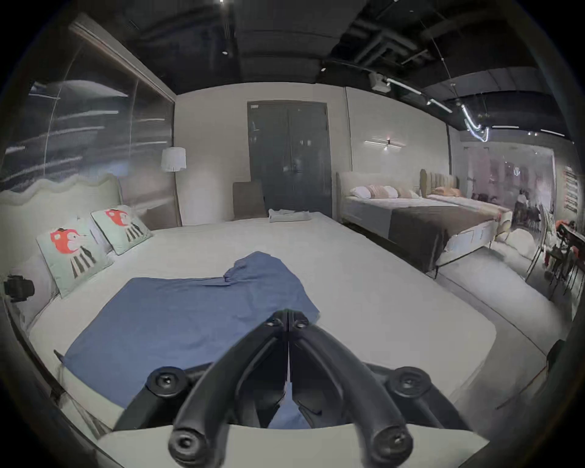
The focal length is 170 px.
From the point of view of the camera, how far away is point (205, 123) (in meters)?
2.36

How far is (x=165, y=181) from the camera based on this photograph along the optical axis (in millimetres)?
2187

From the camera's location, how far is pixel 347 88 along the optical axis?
253.2 centimetres

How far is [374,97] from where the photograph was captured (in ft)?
8.67

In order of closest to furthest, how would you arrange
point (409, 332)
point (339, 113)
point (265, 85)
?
1. point (409, 332)
2. point (265, 85)
3. point (339, 113)

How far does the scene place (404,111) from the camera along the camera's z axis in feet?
9.19

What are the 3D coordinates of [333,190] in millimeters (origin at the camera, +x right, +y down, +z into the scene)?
(774, -839, 3127)

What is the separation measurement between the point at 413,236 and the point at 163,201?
3.24 meters

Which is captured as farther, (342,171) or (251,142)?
(342,171)

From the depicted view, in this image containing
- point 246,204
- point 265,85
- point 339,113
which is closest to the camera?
point 246,204

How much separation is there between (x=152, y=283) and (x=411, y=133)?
4.85 meters

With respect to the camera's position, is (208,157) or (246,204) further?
(208,157)

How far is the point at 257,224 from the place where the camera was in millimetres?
1220

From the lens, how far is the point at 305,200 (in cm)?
309.9

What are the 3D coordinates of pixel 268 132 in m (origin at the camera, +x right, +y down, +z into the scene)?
(-0.411, -1.756, 2.631)

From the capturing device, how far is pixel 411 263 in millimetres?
1422

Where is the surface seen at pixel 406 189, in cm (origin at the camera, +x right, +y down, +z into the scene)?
(219.1, -86.4, 279.8)

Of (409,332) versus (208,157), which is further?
(208,157)

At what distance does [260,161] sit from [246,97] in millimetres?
1241

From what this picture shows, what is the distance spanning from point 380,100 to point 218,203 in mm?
3946

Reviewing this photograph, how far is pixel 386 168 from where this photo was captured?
10.305 feet

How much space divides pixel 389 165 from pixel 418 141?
123.5 cm

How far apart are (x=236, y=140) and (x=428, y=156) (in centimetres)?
443.7
